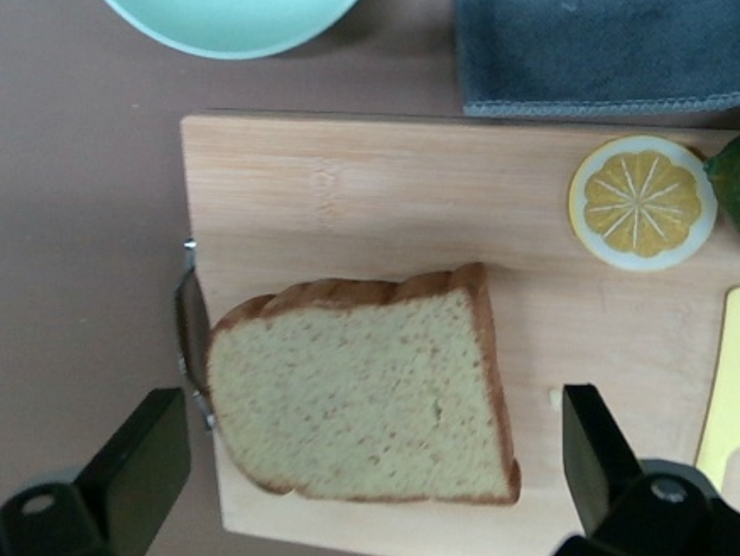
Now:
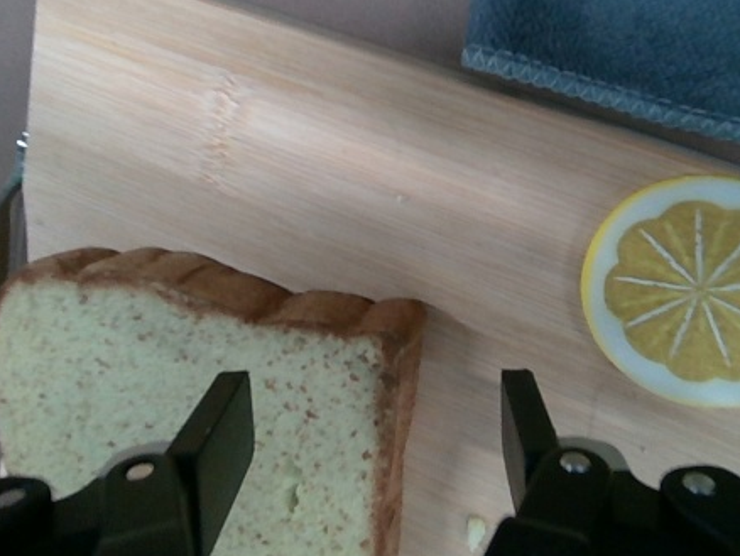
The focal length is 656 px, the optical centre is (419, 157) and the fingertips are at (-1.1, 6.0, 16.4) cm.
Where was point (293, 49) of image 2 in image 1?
[361, 134]
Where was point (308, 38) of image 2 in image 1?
[369, 124]
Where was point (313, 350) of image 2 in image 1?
[426, 309]
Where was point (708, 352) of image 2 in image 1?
[654, 237]
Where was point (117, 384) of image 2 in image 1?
[303, 375]
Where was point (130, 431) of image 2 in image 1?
[319, 404]
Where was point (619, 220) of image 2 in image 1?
[580, 177]
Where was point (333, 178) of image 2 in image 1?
[406, 203]
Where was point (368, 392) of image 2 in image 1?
[466, 324]
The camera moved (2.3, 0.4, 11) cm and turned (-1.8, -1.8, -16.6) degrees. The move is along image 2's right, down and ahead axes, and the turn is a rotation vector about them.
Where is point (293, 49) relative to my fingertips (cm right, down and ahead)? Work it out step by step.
Match in image 1: (361, 134)
Lens distortion: small
With the camera's turn undone = (361, 134) rotated by (1.8, 1.8, 16.6) degrees = (393, 101)
Disparity in x = 393 − 293 = 100 px
Pixels from centre = 393 − 419 = -26 px
Depth = (focal length × move right − pixels from centre × move ahead) / disparity = (656 × 2.3 − (-26) × 11) / 100 = (1508.8 − (-286)) / 100 = 1794.8 / 100 = 17.9 cm
Right of the camera = (x − centre x) × depth / focal length = (293 − 419) × 17.9 / 656 = -3.4 cm
Down from the camera = (y − centre y) × depth / focal length = (49 − 157) × 17.9 / 656 = -2.9 cm
From the fingertips = (right, down, depth) − fingertips = (-3.4, -2.9, 17.9) − (-1.1, 6.0, 16.4) = (-2.3, -8.9, 1.5) cm
Would the fingertips close on that exact spot? no
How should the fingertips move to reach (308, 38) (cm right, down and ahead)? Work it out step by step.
Match in image 1: (369, 124)
Lens distortion: small
With the camera's turn undone = (369, 124) rotated by (1.8, 1.8, 16.6) degrees = (404, 94)
Disparity in x = 404 − 308 = 96 px
Pixels from centre = 404 − 419 = -15 px
Depth = (focal length × move right − pixels from centre × move ahead) / disparity = (656 × 2.3 − (-15) × 11) / 96 = (1508.8 − (-165)) / 96 = 1673.8 / 96 = 17.4 cm
Right of the camera = (x − centre x) × depth / focal length = (308 − 419) × 17.4 / 656 = -2.9 cm
Down from the camera = (y − centre y) × depth / focal length = (38 − 157) × 17.4 / 656 = -3.2 cm
From the fingertips = (right, down, depth) − fingertips = (-2.9, -3.2, 17.4) − (-1.1, 6.0, 16.4) = (-1.8, -9.2, 1.0) cm
Would the fingertips close on that exact spot? no
